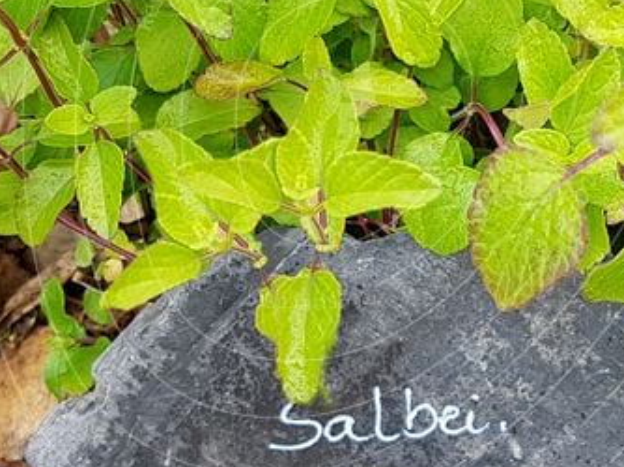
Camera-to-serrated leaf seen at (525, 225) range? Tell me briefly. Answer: Close to 350 millimeters.
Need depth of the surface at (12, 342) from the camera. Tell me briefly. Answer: It's 476 millimeters away.
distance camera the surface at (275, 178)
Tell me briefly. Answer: The camera is 360 millimeters from the surface at (275, 178).
